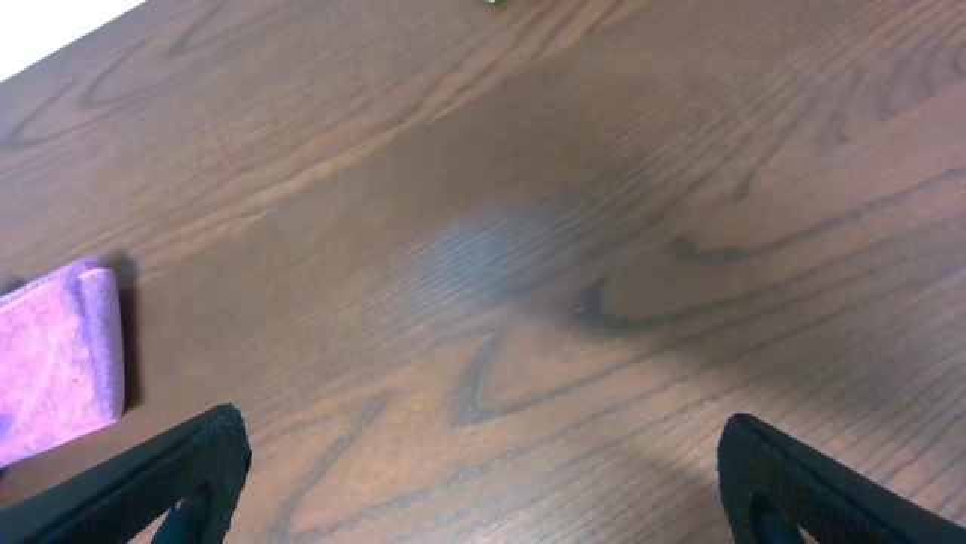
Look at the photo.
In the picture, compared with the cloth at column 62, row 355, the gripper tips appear lower.
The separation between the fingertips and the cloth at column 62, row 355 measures 386 millimeters.
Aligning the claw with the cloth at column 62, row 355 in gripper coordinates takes 296 millimeters to the left and 127 millimeters down.
